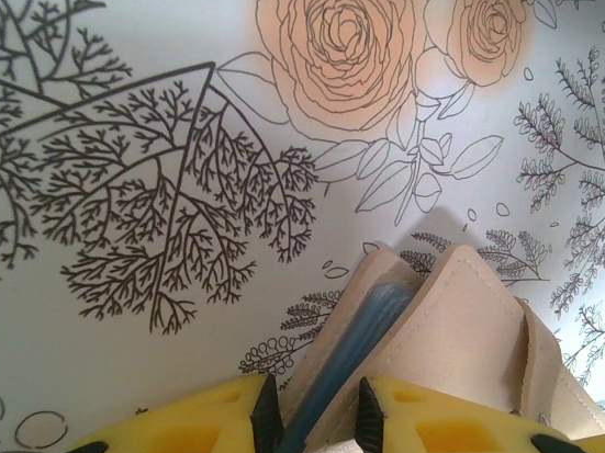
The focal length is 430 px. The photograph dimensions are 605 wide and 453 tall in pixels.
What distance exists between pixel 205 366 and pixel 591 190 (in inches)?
5.43

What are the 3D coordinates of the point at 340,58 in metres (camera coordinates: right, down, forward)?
(0.008, -0.033, 0.084)

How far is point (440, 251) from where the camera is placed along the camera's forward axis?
0.367 ft

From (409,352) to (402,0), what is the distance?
0.075 metres

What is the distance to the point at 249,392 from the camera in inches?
3.11

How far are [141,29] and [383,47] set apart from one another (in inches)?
1.88

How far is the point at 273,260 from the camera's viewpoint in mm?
87

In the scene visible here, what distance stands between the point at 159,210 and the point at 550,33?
11.2 centimetres

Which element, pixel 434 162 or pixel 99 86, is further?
pixel 434 162

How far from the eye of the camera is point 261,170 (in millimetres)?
81

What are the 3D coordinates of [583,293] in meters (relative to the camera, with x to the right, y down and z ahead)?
(0.106, 0.025, 0.158)

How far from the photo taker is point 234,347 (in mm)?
87

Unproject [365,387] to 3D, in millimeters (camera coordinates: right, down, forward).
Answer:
(13, 32, 85)

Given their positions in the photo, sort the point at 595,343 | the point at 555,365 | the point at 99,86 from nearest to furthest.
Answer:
the point at 99,86
the point at 555,365
the point at 595,343

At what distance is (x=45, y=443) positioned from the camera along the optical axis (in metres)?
0.072

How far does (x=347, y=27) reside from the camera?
0.084 metres

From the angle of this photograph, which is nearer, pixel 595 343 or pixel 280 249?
pixel 280 249

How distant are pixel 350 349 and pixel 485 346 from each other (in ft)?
0.117

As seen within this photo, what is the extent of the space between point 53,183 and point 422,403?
70 millimetres

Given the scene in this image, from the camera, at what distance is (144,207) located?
7.2cm

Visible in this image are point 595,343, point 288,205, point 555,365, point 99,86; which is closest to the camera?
point 99,86

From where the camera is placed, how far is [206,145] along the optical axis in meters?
0.075

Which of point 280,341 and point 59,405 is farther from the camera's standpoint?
point 280,341
